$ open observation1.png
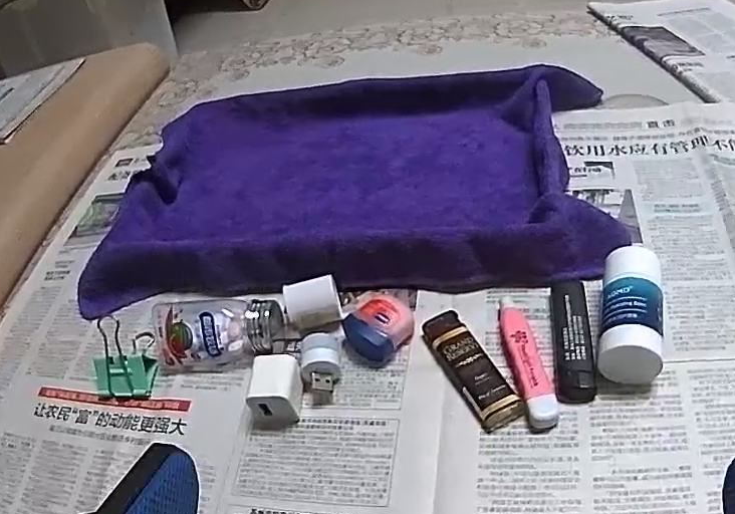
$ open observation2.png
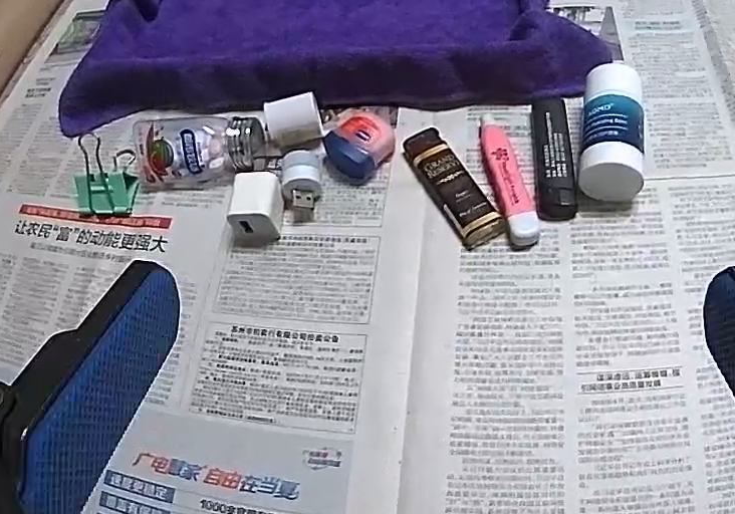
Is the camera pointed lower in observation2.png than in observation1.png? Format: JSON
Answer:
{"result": "yes"}
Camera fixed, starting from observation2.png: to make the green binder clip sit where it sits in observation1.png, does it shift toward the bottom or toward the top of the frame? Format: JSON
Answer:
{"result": "toward the bottom"}
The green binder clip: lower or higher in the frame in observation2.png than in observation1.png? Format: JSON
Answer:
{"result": "higher"}
